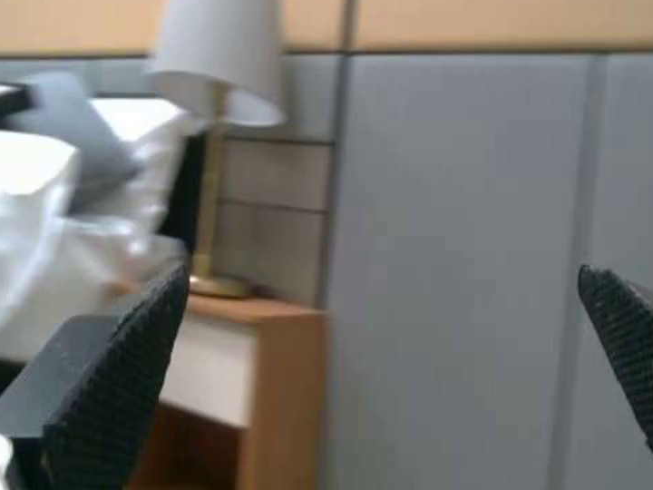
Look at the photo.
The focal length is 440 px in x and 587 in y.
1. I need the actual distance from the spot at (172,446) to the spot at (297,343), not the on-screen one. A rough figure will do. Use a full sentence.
Measured point to point, the spot at (172,446) and the spot at (297,343) are 404 mm apart.
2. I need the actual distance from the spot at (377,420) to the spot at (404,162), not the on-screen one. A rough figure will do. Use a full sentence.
Measured point to point, the spot at (377,420) and the spot at (404,162) are 426 mm apart.
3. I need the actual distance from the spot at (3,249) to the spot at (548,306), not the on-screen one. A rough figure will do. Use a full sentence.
Measured point to point, the spot at (3,249) and the spot at (548,306) are 933 mm apart.
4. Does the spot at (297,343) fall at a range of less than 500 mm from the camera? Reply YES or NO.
NO
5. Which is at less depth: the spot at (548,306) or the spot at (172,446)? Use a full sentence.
For the spot at (548,306) versus the spot at (172,446), closer to the camera is the spot at (548,306).
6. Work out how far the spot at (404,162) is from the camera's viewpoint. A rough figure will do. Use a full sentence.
In camera coordinates, the spot at (404,162) has a depth of 920 mm.
